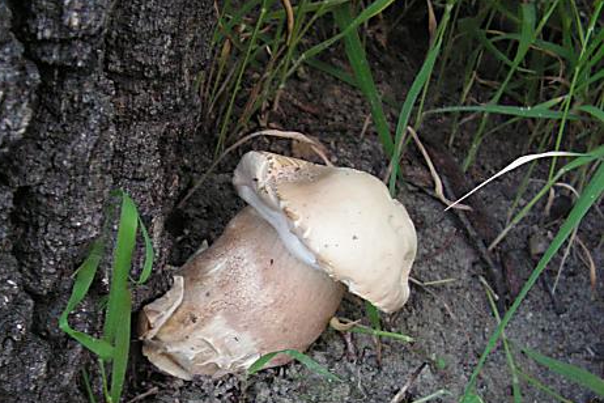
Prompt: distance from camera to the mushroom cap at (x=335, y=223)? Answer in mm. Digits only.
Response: 480

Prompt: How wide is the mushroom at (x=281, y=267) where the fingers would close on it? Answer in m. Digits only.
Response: 0.075

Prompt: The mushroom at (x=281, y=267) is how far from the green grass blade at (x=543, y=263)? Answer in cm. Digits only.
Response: 10.9

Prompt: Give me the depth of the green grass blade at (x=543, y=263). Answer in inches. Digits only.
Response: 18.5

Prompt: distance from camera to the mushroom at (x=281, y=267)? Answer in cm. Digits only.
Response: 52.4

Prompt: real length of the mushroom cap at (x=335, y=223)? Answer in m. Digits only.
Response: 0.079

